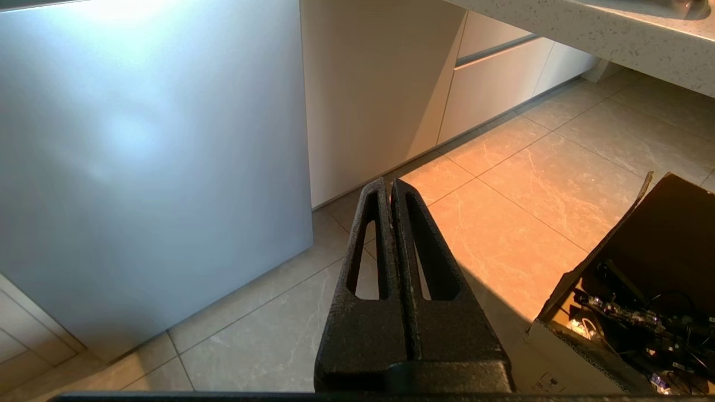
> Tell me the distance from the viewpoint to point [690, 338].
Its depth is about 96.9 cm.
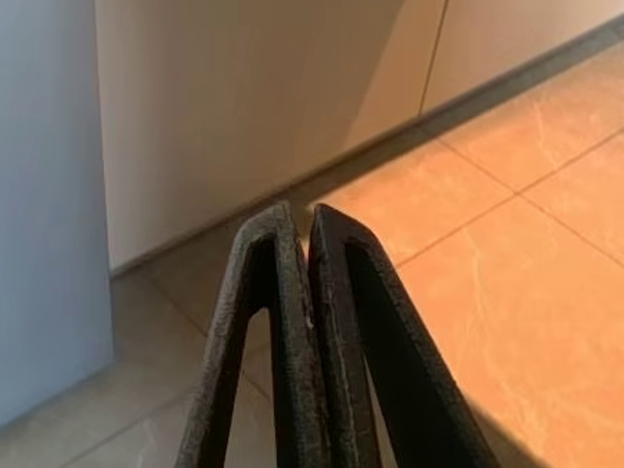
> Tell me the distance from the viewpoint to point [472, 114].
Its depth is about 165.9 cm.
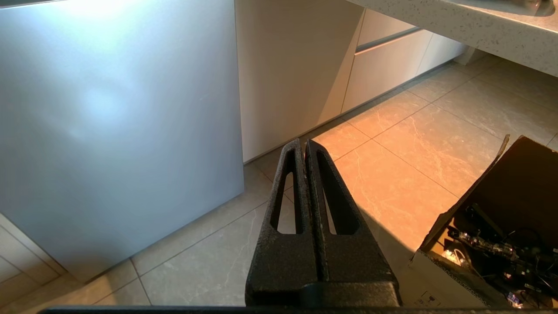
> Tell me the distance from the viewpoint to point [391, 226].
Its depth is about 108.4 cm.
